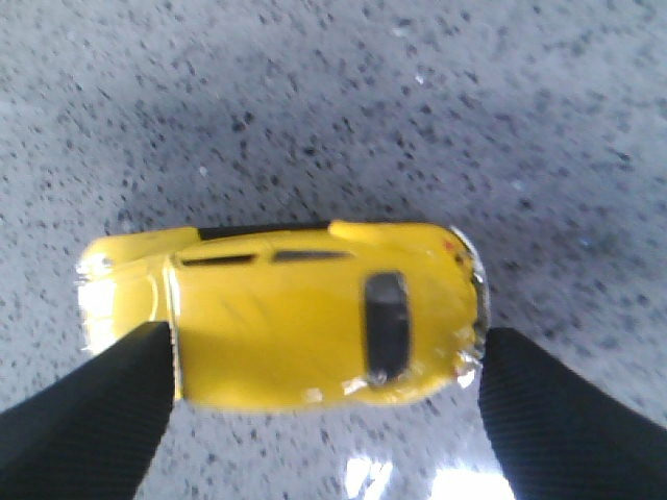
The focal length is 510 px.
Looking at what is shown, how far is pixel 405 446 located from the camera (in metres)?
0.154

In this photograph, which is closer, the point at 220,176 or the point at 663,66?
the point at 663,66

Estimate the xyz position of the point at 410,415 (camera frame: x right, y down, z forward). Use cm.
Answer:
(2.4, 5.2, 15.2)

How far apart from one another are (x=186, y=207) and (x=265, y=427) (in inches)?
2.89

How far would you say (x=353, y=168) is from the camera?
0.148 meters

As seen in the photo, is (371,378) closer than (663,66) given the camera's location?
Yes

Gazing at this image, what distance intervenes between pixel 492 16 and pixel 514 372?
3.63 inches

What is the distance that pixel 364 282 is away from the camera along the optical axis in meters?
0.105

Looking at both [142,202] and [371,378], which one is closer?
[371,378]

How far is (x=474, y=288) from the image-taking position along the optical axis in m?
0.110

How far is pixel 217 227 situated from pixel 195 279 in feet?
0.170

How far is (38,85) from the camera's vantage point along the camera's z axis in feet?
0.546

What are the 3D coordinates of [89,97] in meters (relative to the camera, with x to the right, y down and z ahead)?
(-0.076, -0.044, 0.163)

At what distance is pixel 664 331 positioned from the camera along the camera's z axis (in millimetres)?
136

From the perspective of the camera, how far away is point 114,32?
0.521ft

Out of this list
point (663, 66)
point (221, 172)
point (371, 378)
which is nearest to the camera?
point (371, 378)

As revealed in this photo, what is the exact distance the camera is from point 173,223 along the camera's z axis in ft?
0.533

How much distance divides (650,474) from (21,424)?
83mm

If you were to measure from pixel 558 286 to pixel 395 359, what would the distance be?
6.2 cm

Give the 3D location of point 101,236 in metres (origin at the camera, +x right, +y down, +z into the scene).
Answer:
(-0.074, 0.000, 0.167)

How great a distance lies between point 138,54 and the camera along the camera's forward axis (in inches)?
6.22

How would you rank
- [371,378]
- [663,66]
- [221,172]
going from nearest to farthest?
1. [371,378]
2. [663,66]
3. [221,172]

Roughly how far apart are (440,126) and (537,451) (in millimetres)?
86
